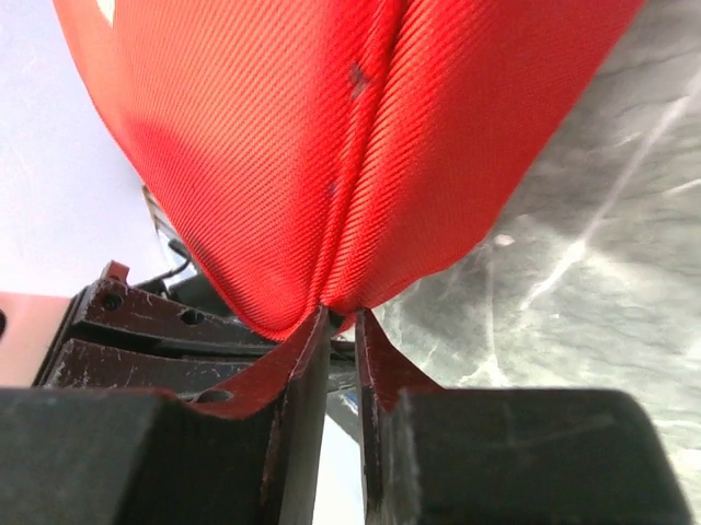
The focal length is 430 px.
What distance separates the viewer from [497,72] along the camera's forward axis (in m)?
0.097

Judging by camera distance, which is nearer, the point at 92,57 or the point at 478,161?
the point at 478,161

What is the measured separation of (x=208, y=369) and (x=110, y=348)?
0.127ft

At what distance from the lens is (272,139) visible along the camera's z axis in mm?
113

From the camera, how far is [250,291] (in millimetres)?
168

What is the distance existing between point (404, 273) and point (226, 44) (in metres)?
0.086

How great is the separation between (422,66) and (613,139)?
0.083 m

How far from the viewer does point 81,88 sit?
57.4 centimetres

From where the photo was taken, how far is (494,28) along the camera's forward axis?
87mm

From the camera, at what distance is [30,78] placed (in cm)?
54.0

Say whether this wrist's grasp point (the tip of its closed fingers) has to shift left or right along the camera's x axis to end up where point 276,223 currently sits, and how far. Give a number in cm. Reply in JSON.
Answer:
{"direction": "left", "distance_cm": 2.0}

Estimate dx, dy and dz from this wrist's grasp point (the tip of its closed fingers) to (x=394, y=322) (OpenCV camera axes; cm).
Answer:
(2.8, 2.1, 12.7)

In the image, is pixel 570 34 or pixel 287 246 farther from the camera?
pixel 287 246

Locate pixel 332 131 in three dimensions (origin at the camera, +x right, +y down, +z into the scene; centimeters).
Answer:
(-0.6, -3.1, 10.3)

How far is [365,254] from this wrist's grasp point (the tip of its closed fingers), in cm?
3.3

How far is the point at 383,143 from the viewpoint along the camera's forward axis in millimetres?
102

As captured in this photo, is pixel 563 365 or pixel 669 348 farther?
pixel 563 365

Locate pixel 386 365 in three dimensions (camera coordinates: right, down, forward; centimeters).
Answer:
(0.6, 2.2, 9.0)

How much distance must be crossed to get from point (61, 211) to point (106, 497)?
2.370 ft

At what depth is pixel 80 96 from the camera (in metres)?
0.577

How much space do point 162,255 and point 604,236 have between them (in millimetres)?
723

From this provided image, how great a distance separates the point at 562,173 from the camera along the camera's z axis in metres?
0.154

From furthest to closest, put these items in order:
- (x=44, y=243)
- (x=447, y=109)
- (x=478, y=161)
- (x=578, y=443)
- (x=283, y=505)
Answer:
(x=44, y=243)
(x=478, y=161)
(x=447, y=109)
(x=283, y=505)
(x=578, y=443)

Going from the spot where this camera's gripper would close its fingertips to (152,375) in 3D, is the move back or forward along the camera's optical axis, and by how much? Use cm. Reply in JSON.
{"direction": "forward", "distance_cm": 2.1}

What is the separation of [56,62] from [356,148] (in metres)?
0.635

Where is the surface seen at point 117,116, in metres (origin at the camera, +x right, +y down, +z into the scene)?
(-0.100, -0.060, 0.176)

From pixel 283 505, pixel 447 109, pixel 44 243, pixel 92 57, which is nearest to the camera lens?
pixel 283 505
